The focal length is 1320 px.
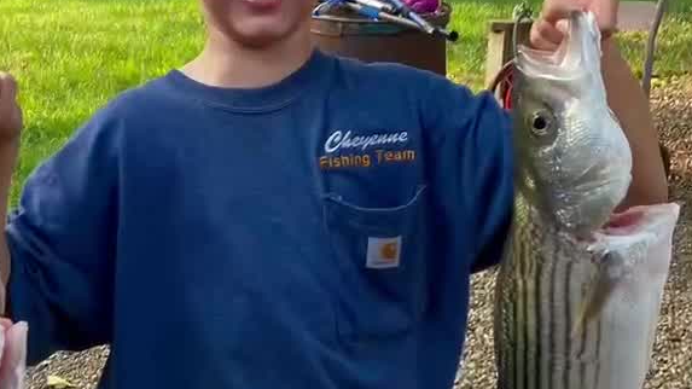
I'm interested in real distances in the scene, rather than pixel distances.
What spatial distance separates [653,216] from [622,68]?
216 mm

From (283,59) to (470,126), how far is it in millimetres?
297

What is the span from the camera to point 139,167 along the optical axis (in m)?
1.93

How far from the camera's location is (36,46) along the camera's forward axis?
948 cm

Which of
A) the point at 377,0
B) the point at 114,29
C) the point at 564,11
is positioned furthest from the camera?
the point at 114,29

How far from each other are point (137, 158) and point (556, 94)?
2.04ft

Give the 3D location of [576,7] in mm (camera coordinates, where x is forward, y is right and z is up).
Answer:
(1806, 304, 247)

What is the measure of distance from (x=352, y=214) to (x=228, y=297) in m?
0.22

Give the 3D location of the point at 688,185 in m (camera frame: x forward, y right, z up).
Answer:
(6.65, 1.66, 0.04)

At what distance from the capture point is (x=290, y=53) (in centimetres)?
201

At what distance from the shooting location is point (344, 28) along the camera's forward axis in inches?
211

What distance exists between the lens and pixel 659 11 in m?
4.02

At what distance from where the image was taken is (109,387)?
202 cm

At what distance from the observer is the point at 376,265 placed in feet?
6.44

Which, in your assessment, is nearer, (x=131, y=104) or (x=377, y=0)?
(x=131, y=104)

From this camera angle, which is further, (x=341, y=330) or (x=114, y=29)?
(x=114, y=29)

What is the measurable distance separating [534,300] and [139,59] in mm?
7309

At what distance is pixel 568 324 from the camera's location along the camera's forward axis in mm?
1747

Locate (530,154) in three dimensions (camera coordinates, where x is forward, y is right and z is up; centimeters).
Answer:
(172, 23, 5)

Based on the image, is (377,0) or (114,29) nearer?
(377,0)

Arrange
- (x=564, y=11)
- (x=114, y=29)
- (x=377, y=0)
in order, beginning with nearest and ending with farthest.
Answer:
(x=564, y=11)
(x=377, y=0)
(x=114, y=29)

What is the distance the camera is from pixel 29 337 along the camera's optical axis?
191 centimetres

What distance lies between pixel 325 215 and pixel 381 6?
11.9ft
